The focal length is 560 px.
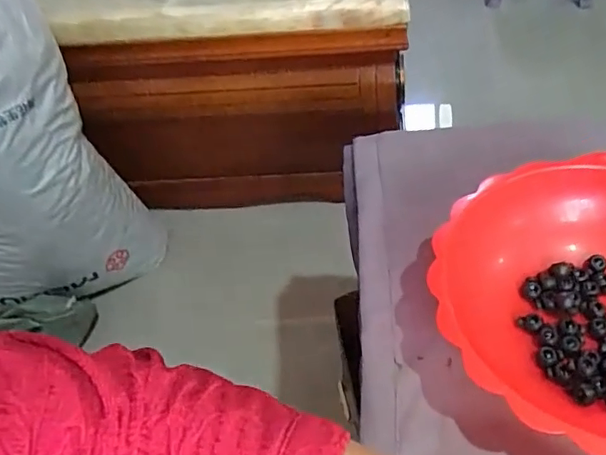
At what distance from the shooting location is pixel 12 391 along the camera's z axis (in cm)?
27.3

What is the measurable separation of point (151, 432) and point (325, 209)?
3.490 feet

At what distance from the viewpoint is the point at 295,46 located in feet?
3.42

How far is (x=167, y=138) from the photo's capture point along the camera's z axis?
1.24 metres

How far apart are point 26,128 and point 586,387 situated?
86.7 centimetres

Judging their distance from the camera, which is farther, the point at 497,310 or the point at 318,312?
the point at 318,312

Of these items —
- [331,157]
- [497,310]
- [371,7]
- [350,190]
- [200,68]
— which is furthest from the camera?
[331,157]

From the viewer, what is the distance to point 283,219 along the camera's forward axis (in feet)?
4.53

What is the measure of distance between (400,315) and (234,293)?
0.95 m

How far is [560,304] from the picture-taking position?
1.306ft

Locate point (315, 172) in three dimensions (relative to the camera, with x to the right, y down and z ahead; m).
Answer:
(0.031, -0.127, 1.288)

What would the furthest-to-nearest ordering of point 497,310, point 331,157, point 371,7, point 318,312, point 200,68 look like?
point 318,312 > point 331,157 > point 200,68 > point 371,7 > point 497,310

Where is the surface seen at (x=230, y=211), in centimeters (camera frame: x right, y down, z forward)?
(-17.2, -3.8, 139.6)

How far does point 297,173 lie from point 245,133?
159mm

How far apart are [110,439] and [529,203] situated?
0.32 m

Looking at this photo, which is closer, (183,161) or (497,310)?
(497,310)

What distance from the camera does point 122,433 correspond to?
30.6 cm

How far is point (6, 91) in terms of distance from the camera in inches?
34.59

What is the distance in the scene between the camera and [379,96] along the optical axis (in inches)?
43.38

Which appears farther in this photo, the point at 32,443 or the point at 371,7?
the point at 371,7

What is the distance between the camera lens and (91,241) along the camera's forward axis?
1.10m

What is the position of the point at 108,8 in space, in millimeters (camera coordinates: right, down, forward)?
(-352, -403, 1088)

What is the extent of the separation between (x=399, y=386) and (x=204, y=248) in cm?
103.6
